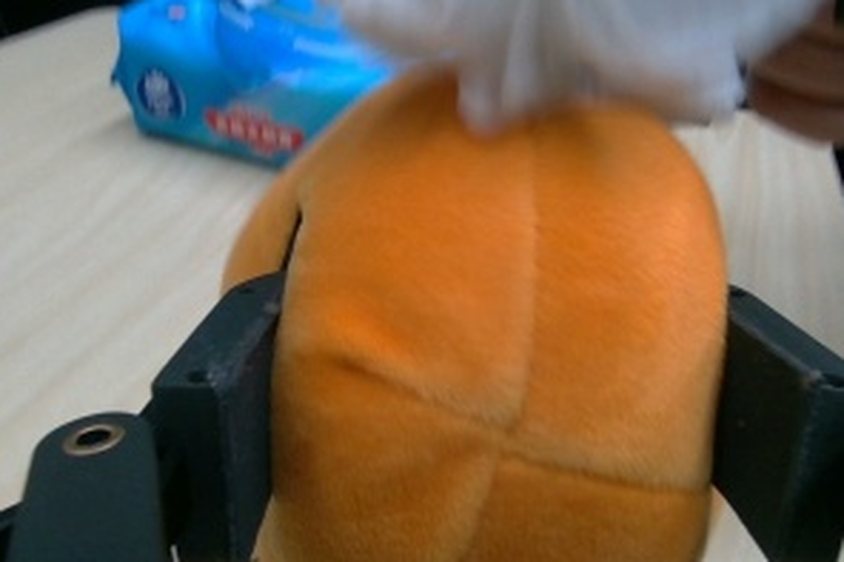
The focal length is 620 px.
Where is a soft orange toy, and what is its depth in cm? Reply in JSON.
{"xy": [500, 335], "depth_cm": 7.2}
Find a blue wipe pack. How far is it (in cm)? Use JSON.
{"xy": [243, 67], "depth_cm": 30.8}
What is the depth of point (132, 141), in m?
0.36
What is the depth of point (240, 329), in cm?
7.8
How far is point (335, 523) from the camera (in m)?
0.07
